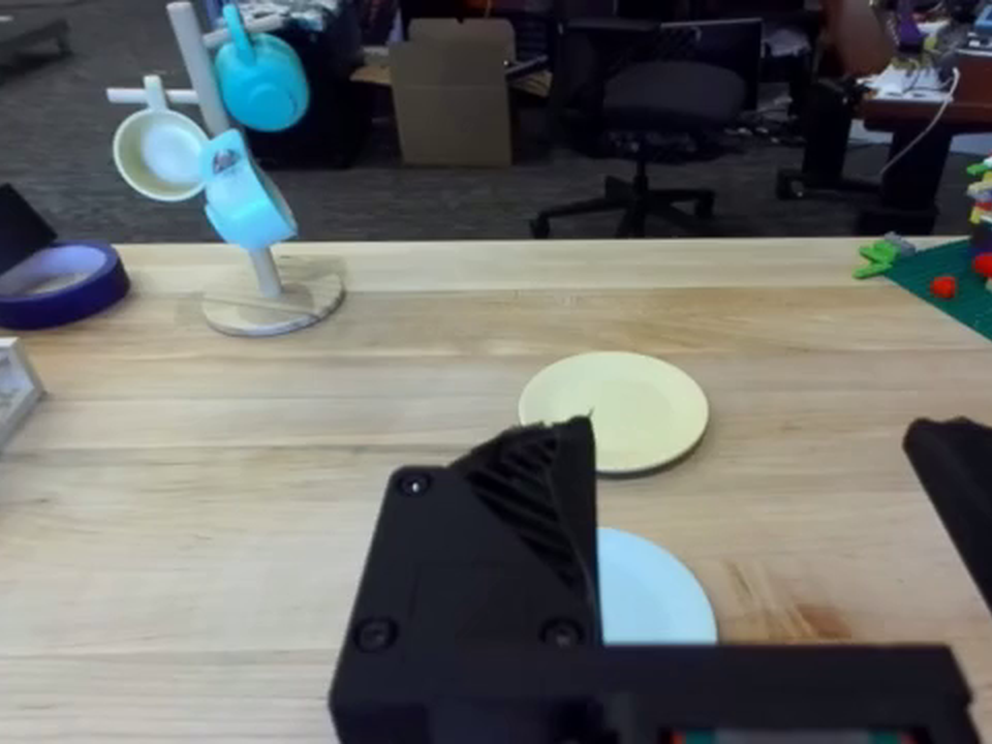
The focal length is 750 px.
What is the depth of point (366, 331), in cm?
54.6
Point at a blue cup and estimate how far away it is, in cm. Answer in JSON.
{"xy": [259, 65], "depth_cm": 44.7}
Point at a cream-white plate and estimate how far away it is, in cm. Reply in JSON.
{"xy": [625, 389], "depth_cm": 47.9}
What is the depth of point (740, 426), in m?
0.458
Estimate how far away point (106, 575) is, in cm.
36.8
